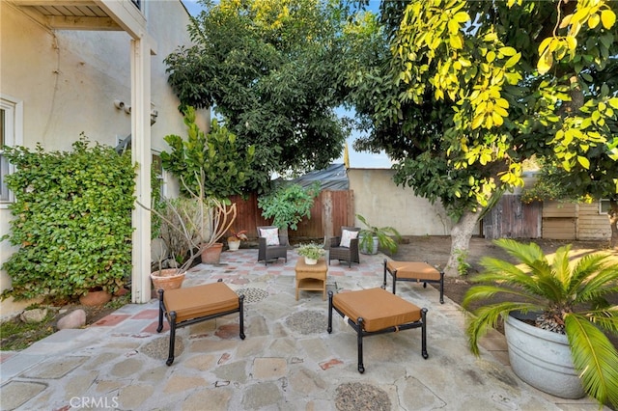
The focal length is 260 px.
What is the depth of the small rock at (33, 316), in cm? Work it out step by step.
Endpoints: (19, 316), (47, 315)
Physical size ≈ 34.2 cm
Size in the image = sqrt((47 - 19)^2 + (316 - 315)^2) = 28 px
Depth = focal length * physical size / size in the image = 260 * 34.2 / 28 = 317.6 cm
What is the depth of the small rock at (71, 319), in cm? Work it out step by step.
Endpoints: (56, 322), (86, 318)
Physical size ≈ 35.6 cm
Size in the image = sqrt((86 - 56)^2 + (322 - 318)^2) = 30 px
Depth = focal length * physical size / size in the image = 260 * 35.6 / 30 = 308.5 cm
